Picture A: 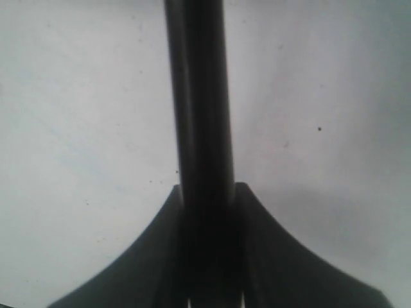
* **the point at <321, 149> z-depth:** 0.138 meters.
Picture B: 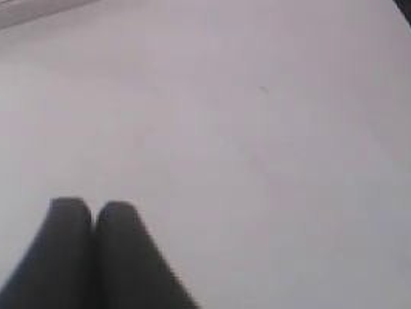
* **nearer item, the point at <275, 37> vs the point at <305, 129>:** The point at <305, 129>.
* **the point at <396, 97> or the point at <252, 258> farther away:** The point at <396, 97>.
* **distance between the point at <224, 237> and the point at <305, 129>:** 0.102 meters.
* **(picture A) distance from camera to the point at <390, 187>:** 0.141 meters.
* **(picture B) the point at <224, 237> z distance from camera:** 0.367 meters.
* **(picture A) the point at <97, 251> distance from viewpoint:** 0.192 meters.
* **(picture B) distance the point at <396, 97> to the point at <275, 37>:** 0.085 meters.
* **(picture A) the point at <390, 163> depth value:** 0.136 meters.
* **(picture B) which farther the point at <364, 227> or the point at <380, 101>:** The point at <380, 101>.
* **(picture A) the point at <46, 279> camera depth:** 0.212 meters.
